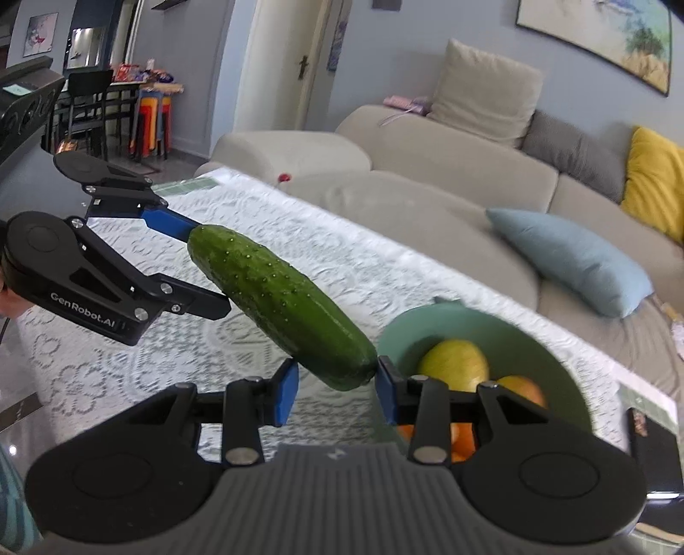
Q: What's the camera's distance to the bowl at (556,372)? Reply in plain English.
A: The bowl at (556,372) sits 9.3 inches from the camera.
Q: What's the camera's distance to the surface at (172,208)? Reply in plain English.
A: The surface at (172,208) sits 21.2 inches from the camera.
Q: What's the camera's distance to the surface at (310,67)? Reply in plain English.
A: The surface at (310,67) sits 99.3 inches from the camera.
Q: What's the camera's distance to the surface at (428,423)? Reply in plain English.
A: The surface at (428,423) sits 2.7 inches from the camera.
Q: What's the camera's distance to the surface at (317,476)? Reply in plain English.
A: The surface at (317,476) sits 2.0 inches from the camera.
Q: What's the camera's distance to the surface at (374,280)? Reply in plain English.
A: The surface at (374,280) sits 18.1 inches from the camera.
